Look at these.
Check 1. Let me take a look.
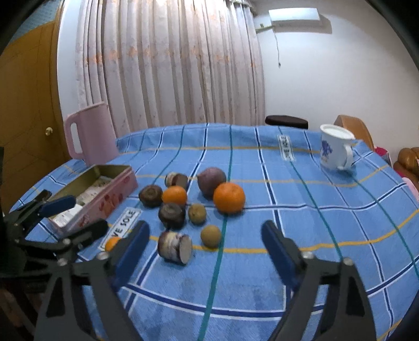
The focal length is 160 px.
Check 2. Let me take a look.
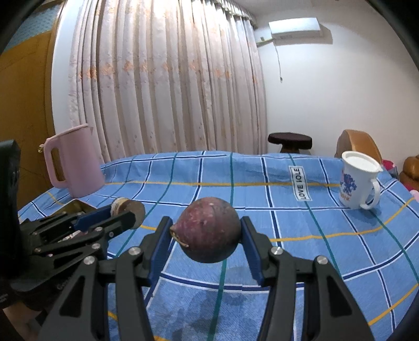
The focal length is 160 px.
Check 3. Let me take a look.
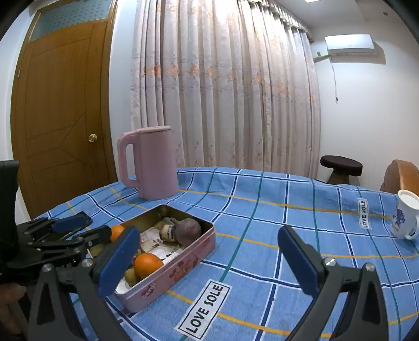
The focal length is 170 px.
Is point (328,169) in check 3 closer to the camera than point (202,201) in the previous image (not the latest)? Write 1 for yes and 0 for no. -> 0
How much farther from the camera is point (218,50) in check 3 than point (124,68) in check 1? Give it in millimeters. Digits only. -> 265
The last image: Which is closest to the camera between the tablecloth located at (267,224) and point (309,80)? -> tablecloth located at (267,224)
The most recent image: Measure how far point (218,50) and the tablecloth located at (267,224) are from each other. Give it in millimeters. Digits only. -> 1389
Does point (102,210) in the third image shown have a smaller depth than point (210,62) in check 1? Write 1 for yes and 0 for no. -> 1
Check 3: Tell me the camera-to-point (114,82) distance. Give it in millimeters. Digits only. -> 886
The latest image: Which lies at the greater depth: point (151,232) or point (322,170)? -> point (322,170)
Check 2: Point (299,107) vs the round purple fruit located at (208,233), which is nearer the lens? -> round purple fruit located at (208,233)
